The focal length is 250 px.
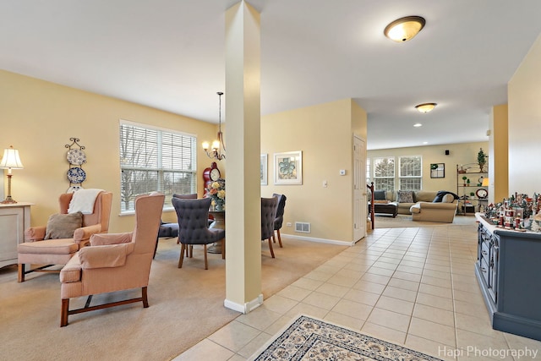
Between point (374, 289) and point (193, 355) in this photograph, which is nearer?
point (193, 355)

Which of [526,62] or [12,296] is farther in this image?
[526,62]

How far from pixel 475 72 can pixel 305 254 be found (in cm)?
362

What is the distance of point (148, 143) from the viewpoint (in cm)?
524

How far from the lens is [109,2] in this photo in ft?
7.25

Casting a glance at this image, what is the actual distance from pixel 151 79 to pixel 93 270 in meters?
2.81

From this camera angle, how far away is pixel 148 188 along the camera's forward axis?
5.27m

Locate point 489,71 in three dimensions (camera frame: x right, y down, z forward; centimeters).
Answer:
(305, -152, 352)

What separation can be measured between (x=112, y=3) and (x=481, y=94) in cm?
549

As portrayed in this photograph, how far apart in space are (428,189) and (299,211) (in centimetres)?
758

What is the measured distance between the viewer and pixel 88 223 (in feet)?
11.7

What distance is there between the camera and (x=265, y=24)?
100 inches

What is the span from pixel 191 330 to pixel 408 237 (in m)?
5.00

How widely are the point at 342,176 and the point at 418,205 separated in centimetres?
464

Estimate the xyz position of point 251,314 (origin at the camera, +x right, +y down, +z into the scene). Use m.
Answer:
(-0.17, 1.18, 2.21)

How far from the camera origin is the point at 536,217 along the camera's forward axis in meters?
1.90

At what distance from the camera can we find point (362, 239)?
5184mm

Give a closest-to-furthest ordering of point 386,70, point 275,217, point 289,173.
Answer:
point 386,70 → point 275,217 → point 289,173

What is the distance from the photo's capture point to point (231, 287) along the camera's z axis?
91.4 inches

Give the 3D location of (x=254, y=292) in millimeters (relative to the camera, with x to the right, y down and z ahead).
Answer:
(-152, 1030, 2328)

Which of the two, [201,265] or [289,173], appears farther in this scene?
[289,173]

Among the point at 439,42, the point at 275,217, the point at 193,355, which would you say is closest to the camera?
the point at 193,355

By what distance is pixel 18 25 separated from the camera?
2.51 meters
